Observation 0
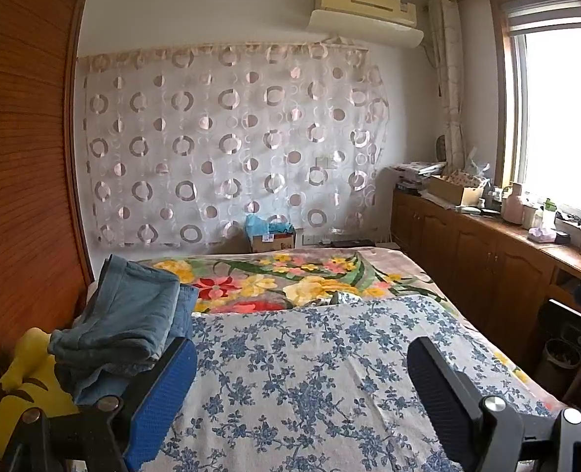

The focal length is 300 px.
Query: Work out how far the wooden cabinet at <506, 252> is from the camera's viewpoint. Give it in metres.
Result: 1.29 m from the camera.
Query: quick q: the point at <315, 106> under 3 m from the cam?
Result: Yes
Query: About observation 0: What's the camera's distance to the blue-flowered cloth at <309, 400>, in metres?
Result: I'd say 0.37 m.
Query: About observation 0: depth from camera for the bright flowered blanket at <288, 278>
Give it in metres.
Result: I'd say 1.30 m.
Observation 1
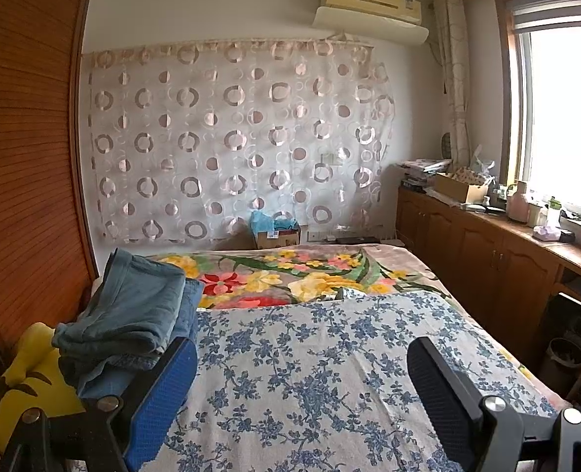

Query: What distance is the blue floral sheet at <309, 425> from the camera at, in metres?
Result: That's 0.32 m.
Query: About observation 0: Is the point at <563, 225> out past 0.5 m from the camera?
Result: Yes
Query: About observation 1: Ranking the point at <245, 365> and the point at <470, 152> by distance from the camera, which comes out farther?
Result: The more distant is the point at <470, 152>.
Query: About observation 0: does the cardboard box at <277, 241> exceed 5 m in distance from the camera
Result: No
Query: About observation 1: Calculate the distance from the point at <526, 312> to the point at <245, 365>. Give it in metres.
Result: Roughly 1.47 m.
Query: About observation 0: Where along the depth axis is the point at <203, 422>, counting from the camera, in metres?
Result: The camera is 0.32 m from the point at <203, 422>.
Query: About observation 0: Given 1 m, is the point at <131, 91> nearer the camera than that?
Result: No
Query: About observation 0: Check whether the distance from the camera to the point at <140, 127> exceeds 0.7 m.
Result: Yes
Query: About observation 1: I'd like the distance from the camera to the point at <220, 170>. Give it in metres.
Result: About 1.99 m from the camera.
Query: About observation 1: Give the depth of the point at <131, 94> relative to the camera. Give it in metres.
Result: Roughly 1.70 m from the viewpoint.
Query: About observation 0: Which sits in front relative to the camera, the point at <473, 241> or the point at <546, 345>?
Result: The point at <546, 345> is nearer.
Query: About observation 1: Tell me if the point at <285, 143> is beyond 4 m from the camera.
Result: No
